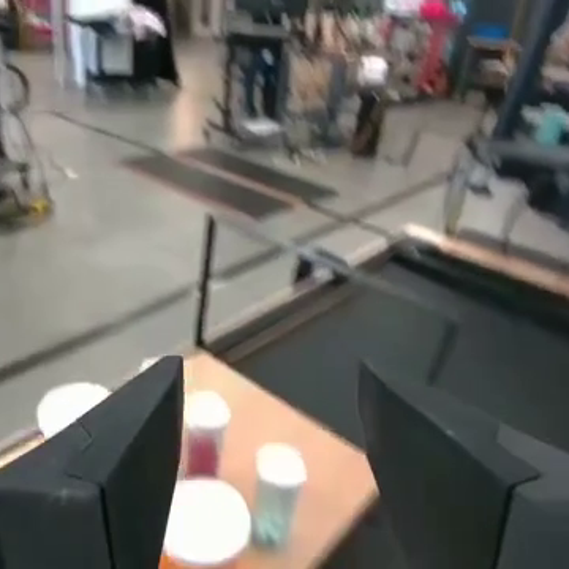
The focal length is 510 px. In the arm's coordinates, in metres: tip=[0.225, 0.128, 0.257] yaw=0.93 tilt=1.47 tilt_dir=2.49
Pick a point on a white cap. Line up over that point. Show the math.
White cap: at (68, 402)
Where the gripper would land: below the picture
Gap right in the picture ≈ -0.089 m
Gap up in the picture ≈ 0.157 m
Picture right, in the arm's axes = (cos(yaw), sin(yaw)) = (cos(0.93), sin(0.93)) = (0.598, 0.802)
Picture up, in the arm's axes = (-sin(yaw), cos(yaw)) = (-0.802, 0.598)
Move = gap right * picture right + gap up * picture up = -0.089 * (0.598, 0.802) + 0.157 * (-0.802, 0.598) = (-0.179, 0.023) m
Goal = tip + move = (0.225, 0.128) + (-0.179, 0.023) = (0.046, 0.151) m
Length of the move = sqrt((-0.179)^2 + 0.023^2) = 0.180 m
Lined up before the move (within 0.02 m)? 0.180 >= 0.02, so no
